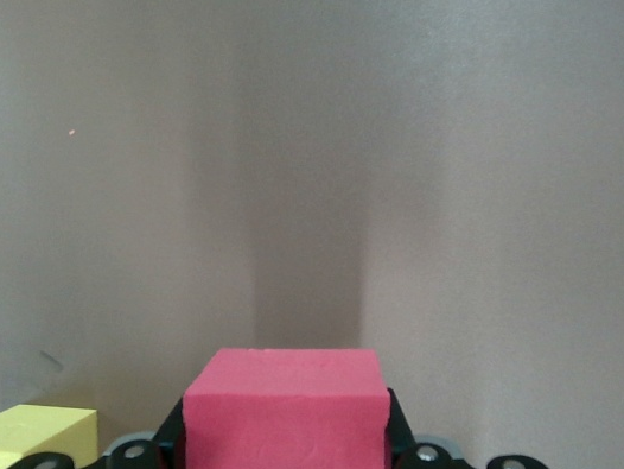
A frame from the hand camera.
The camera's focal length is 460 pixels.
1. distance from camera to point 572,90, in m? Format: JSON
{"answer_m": 0.245}
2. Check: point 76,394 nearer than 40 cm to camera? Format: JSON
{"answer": true}
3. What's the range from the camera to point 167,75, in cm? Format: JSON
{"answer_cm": 29.1}
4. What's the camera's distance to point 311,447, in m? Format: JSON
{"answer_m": 0.131}
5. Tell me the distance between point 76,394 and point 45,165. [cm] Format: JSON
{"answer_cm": 15.4}
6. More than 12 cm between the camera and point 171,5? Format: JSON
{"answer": true}
